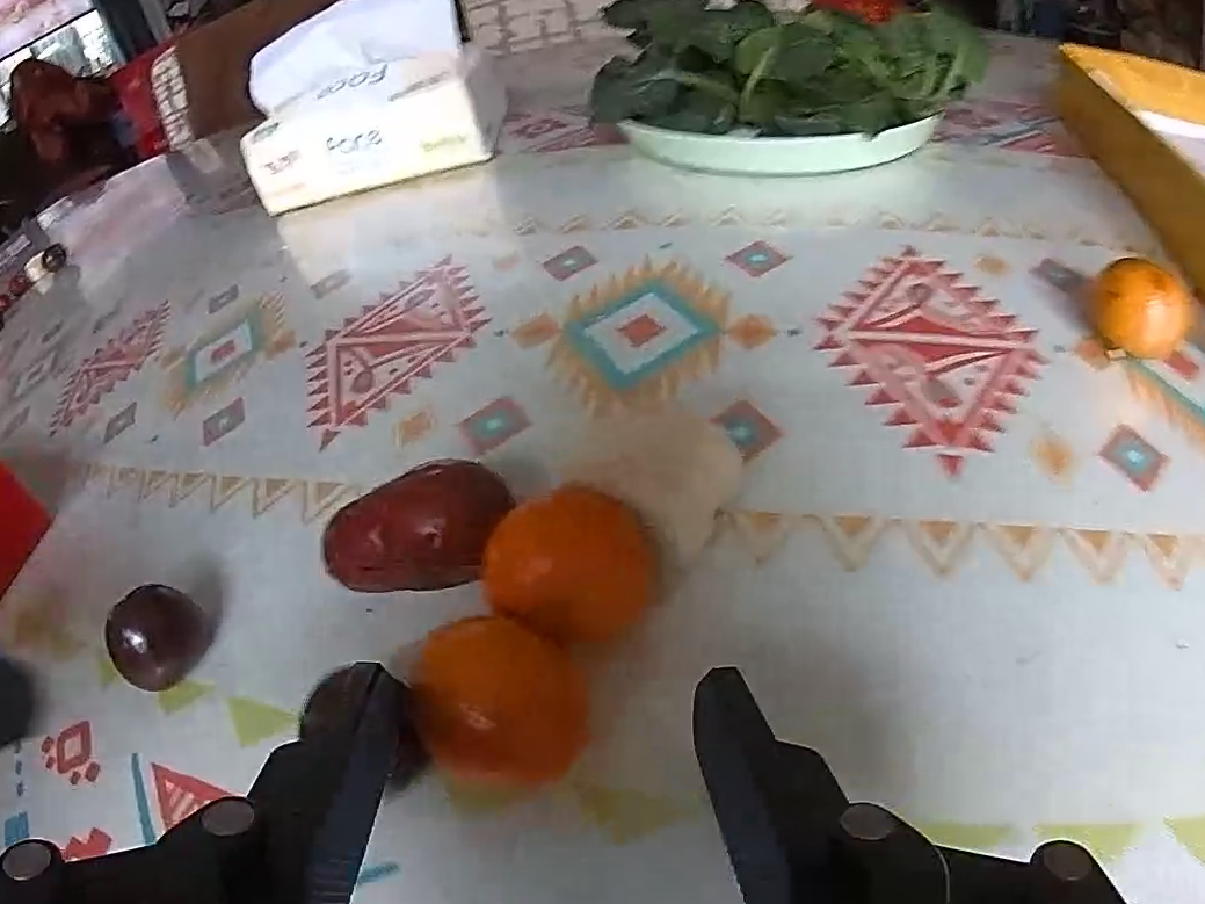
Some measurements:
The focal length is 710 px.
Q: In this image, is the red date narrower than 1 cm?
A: no
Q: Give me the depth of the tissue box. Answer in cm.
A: 33.5 cm
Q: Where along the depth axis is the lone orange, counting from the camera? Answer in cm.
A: 14.5 cm
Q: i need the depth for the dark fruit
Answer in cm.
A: 15.8 cm
